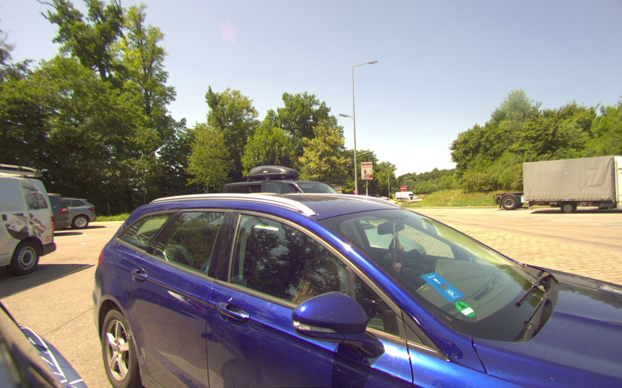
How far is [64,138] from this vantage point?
81.4 feet

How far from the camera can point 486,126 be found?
49301mm

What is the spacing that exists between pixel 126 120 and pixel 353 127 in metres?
22.2

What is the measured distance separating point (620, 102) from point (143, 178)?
165 feet

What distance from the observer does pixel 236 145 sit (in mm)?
46659

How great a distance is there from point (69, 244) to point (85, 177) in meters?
21.3

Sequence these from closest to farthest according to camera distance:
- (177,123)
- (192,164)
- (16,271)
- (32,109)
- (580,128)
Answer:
(16,271), (32,109), (192,164), (580,128), (177,123)

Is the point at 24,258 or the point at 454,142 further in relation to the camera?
the point at 454,142

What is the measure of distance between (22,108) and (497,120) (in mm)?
55984

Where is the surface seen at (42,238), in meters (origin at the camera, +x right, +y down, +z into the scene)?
(-5.63, 0.95, 6.90)

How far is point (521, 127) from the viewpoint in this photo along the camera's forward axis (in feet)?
138

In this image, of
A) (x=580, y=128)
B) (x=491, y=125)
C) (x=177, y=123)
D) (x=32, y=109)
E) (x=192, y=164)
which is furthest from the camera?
(x=491, y=125)

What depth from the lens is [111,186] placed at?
28927 millimetres

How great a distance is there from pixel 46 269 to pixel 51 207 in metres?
1.30

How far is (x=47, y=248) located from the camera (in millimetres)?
6910

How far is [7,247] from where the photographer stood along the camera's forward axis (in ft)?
19.4

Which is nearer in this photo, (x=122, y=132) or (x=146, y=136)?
(x=146, y=136)

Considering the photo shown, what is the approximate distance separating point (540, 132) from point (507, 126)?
893cm

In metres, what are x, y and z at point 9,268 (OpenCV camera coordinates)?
(-5.63, 1.39, 6.13)

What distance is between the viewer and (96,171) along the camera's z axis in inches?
964

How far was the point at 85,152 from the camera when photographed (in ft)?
87.6

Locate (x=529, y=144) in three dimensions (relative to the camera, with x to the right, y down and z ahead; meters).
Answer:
(25.42, -5.35, 36.83)

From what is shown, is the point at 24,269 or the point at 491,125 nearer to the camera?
the point at 24,269
